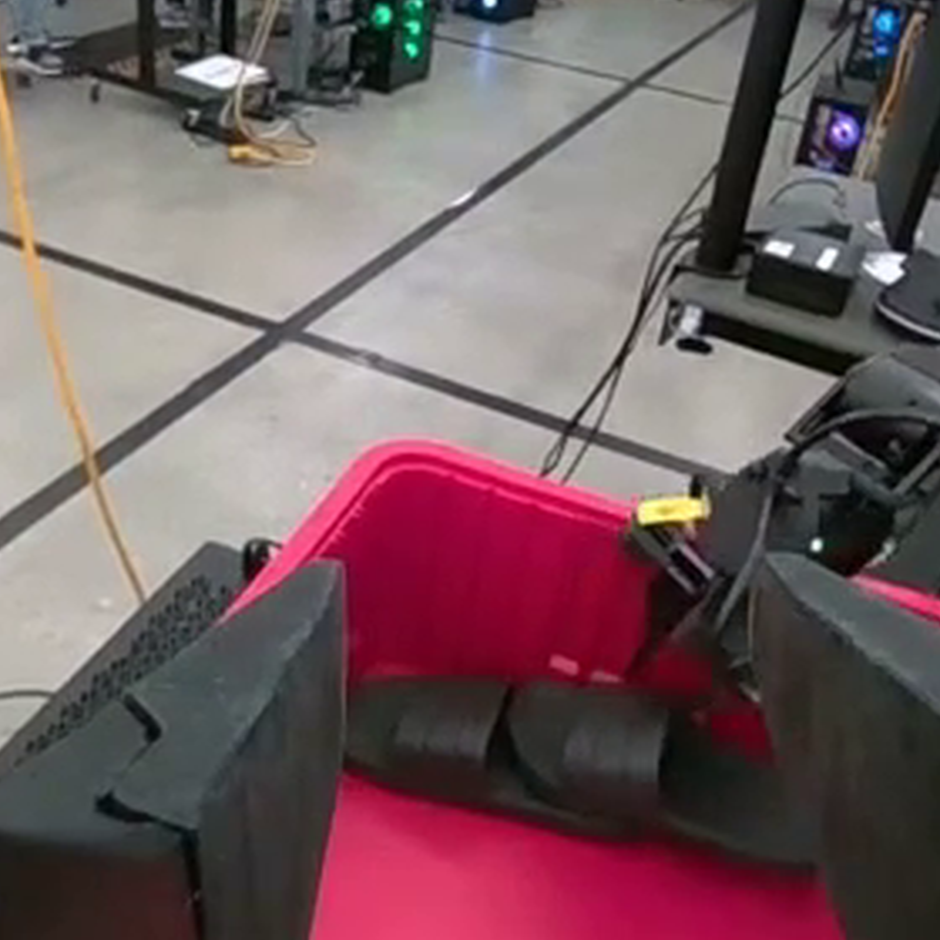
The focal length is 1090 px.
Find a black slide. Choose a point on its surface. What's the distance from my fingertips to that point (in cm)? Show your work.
Where the fingertips would meet: pixel (552, 593), depth ≈ 11.0 cm
Black slide: pixel (565, 757), depth ≈ 72.8 cm
Forward = object depth − fingertip depth = 72.8 − 11.0 = 61.8 cm
Right of the fingertips ≈ 6.6 cm
Down from the fingertips ≈ 21.8 cm
Total distance = √(forward² + right² + down²) = √(61.8² + 6.6² + 21.8²) = 65.9 cm
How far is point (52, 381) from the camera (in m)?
2.714
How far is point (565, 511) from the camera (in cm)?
77.2
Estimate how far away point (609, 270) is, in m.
3.666
